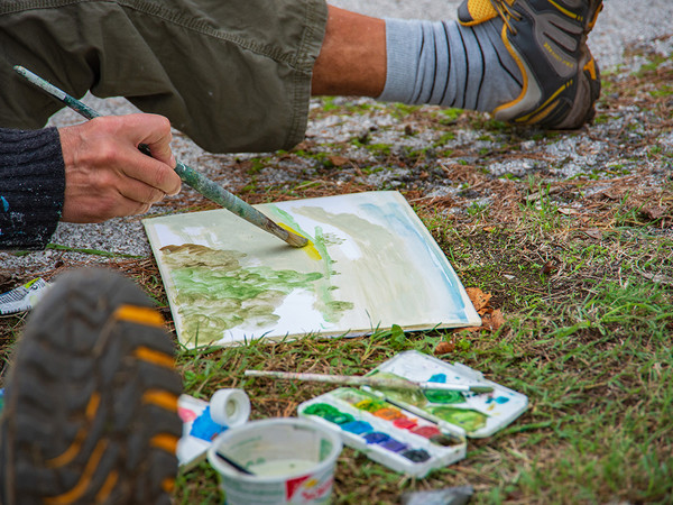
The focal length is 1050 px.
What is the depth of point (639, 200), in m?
1.14
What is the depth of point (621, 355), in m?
0.90
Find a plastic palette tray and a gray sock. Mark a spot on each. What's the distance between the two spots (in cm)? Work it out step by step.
Plastic palette tray: pixel (420, 412), depth: about 83.5 cm
Gray sock: pixel (449, 65), depth: about 129.6 cm
Offset in the image plane: about 36.5 cm
Depth offset = 129.6 - 83.5 = 46.1 cm
Straight-line distance = sqrt(offset in the image plane^2 + depth offset^2) = sqrt(36.5^2 + 46.1^2) = 58.8 cm
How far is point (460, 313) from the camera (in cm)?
97.1
